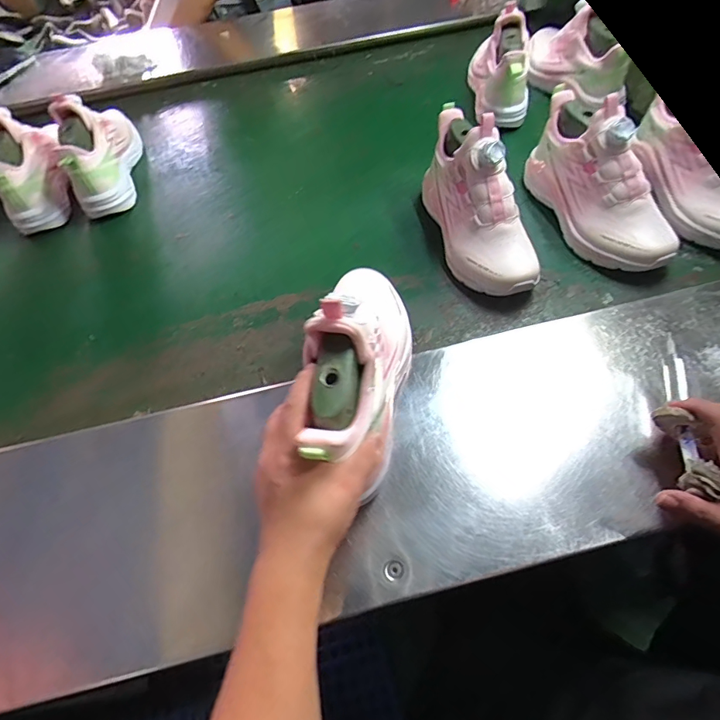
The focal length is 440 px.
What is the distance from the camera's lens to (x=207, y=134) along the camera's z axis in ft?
2.80

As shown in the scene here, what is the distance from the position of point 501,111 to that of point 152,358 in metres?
0.69

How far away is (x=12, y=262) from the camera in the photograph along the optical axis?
0.71m

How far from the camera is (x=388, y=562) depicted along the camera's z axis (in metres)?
0.39

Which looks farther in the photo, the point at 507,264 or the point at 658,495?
the point at 507,264

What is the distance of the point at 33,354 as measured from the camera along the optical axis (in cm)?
58.2

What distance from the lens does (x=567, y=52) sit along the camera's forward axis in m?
0.75

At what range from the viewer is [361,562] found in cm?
38.8

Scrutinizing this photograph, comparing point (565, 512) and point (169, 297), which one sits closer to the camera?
point (565, 512)

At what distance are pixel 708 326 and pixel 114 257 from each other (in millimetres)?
797

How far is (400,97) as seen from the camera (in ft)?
2.88

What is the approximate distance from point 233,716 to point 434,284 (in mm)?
502

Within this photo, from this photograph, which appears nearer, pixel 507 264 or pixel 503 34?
pixel 507 264

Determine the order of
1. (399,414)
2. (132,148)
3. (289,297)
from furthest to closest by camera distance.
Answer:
(132,148) > (289,297) > (399,414)

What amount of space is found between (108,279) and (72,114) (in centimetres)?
28.3

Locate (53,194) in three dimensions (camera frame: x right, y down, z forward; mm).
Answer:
(-497, -268, 718)

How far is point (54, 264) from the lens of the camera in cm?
69.1

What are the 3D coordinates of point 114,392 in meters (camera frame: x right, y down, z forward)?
(-0.295, 0.040, 0.534)

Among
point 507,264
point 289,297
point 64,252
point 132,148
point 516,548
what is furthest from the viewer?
point 132,148

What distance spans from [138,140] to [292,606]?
878mm

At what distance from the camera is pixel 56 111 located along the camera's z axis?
2.228 feet

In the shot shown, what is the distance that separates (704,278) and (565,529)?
0.39 m

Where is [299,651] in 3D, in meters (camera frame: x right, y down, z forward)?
(-0.040, 0.191, 0.289)
